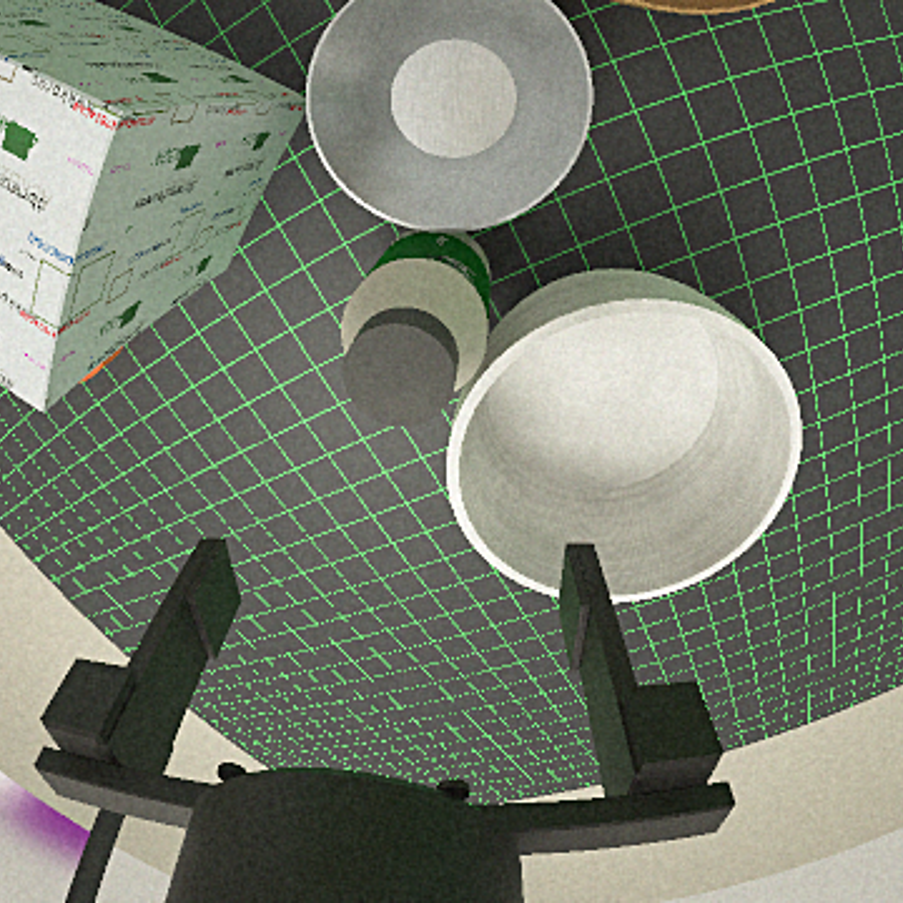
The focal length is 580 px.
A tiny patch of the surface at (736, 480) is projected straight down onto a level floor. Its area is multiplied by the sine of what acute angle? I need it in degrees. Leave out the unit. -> 6
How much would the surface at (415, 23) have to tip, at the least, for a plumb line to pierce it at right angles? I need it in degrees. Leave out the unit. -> 50
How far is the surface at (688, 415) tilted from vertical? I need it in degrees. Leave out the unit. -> 90
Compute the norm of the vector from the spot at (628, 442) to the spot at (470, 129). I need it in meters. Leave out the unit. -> 0.150
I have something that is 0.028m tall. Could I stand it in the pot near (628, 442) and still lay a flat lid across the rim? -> Yep
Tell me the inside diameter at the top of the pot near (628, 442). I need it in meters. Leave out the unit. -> 0.119
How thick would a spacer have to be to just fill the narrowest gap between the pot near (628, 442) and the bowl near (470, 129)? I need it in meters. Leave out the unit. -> 0.028
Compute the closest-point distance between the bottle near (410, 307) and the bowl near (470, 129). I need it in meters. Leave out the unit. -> 0.004
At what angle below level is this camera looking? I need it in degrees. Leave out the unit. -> 56
